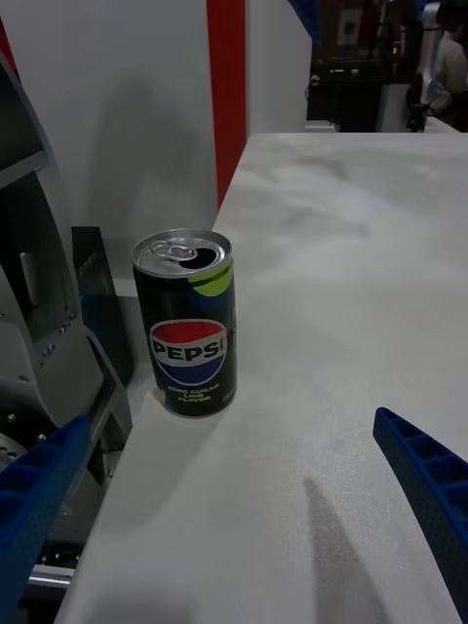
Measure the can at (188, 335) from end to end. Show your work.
Actual size: about 10.9 cm
Opposite edges: (179, 229), (196, 416)
Size in the image = sqrt((196 - 179)^2 + (416 - 229)^2) = 188 px
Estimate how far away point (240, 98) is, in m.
1.46
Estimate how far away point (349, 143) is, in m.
0.81
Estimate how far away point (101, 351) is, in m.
0.49
